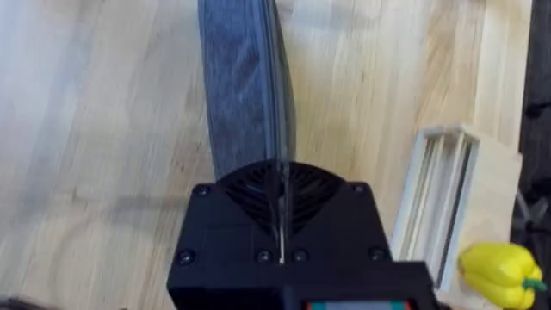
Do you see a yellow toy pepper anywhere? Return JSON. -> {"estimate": true}
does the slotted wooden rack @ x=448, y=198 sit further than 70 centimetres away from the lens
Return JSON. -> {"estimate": false}
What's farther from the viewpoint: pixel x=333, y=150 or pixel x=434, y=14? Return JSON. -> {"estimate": "pixel x=434, y=14"}
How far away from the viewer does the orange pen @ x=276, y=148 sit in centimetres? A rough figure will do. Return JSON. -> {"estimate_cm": null}
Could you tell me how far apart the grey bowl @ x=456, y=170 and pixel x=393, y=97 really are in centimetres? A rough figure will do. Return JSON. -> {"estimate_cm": null}
